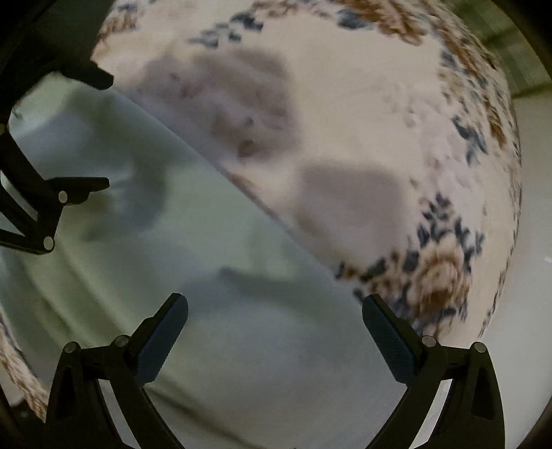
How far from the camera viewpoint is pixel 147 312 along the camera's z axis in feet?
0.48

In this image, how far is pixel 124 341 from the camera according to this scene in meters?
0.06
